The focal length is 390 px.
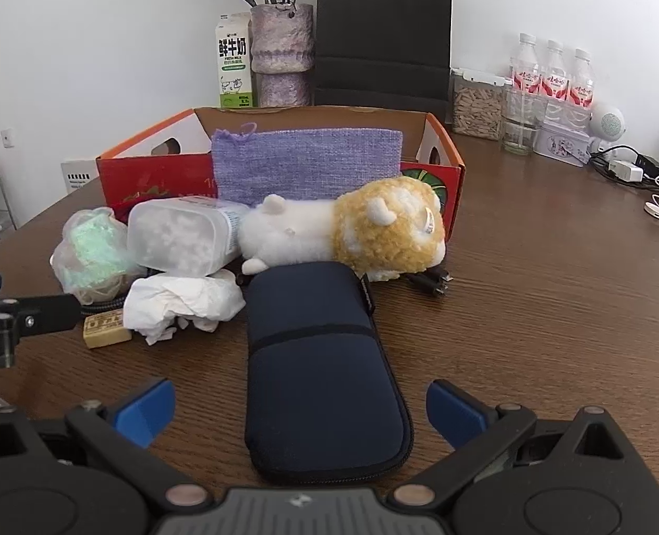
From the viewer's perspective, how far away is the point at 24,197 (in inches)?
50.34

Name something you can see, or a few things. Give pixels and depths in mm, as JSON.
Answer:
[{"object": "navy zip case", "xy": [323, 373], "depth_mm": 170}]

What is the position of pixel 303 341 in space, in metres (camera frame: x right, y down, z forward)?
(-0.012, 0.036, 0.185)

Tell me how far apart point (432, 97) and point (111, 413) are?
709mm

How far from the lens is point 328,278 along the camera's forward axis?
8.92 inches

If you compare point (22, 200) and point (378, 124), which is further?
point (22, 200)

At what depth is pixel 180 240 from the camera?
0.231m

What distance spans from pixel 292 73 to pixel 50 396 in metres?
0.709

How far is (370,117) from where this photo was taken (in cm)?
47.8

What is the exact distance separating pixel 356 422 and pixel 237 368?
8.4 cm

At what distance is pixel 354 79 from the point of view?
0.673m

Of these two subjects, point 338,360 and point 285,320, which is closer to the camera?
point 338,360

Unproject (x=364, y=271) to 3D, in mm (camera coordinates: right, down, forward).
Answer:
(21, 2, 238)

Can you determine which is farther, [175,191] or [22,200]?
[22,200]

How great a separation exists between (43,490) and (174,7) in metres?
1.060

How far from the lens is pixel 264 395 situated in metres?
0.166

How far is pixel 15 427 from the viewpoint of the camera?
5.8cm

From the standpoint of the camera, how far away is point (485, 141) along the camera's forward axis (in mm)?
651
